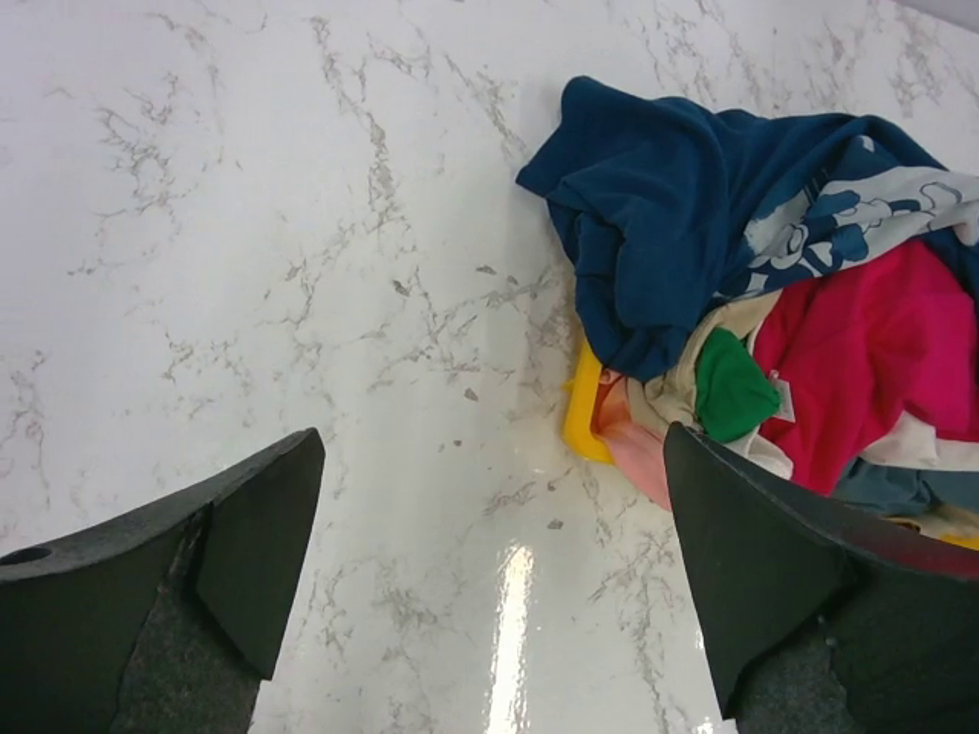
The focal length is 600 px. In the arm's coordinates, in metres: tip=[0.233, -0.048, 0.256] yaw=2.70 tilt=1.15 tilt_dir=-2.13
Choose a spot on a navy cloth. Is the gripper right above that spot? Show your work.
Navy cloth: at (653, 187)
Going straight down, the gripper lands at: (399, 493)
Offset right in the picture ~ 0.127 m
Offset up in the picture ~ 0.166 m
Picture right, in the arm's axes = (cos(yaw), sin(yaw)) = (cos(2.70), sin(2.70)) = (-0.904, 0.427)
Picture up, in the arm's axes = (-sin(yaw), cos(yaw)) = (-0.427, -0.904)
Move = offset right * picture right + offset up * picture up = 0.127 * (-0.904, 0.427) + 0.166 * (-0.427, -0.904) = (-0.186, -0.096) m
Goal = tip + move = (0.233, -0.048) + (-0.186, -0.096) = (0.047, -0.144) m
Distance to move = sqrt((-0.186)**2 + (-0.096)**2) = 0.209 m
Lined up (within 0.02 m)? 0.209 >= 0.02, so no
